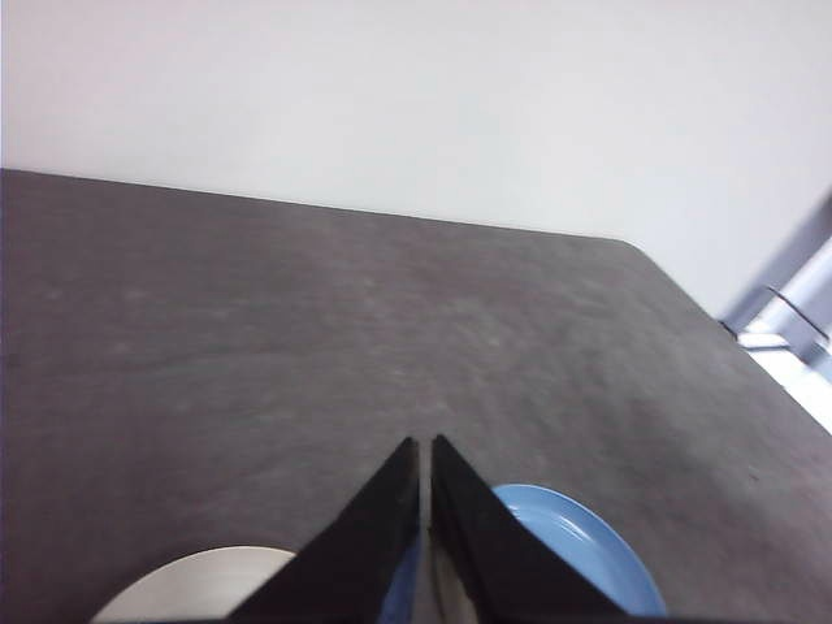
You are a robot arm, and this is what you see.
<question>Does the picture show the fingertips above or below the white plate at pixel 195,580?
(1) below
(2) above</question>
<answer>(2)</answer>
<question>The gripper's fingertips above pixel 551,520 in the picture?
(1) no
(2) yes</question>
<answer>(2)</answer>
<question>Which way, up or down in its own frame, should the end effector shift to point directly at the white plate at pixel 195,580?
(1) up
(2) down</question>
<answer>(2)</answer>
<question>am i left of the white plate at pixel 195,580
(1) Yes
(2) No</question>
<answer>(2)</answer>
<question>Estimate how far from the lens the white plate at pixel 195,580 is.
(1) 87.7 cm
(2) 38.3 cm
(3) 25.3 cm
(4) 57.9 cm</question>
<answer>(2)</answer>
